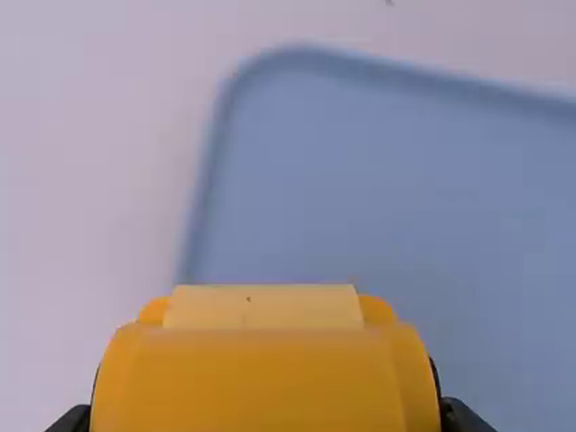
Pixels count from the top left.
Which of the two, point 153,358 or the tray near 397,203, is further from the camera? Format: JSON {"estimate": "tray near 397,203"}
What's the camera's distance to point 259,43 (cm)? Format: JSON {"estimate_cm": 22.3}
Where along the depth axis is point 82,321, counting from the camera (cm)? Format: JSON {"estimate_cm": 18.3}
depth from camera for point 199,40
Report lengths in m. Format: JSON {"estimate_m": 0.221}
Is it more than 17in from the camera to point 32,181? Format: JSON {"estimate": false}
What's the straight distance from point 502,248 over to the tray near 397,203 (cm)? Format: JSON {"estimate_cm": 4.3}
